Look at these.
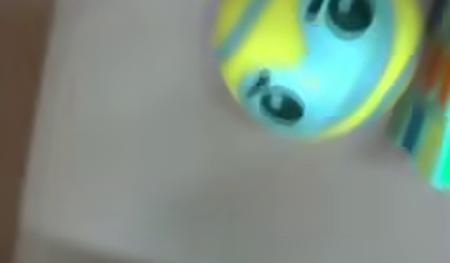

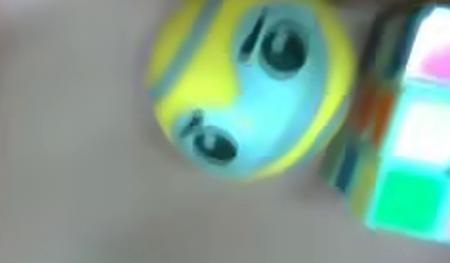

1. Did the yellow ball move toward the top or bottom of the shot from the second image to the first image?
top
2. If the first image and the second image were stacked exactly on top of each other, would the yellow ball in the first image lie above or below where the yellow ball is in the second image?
above
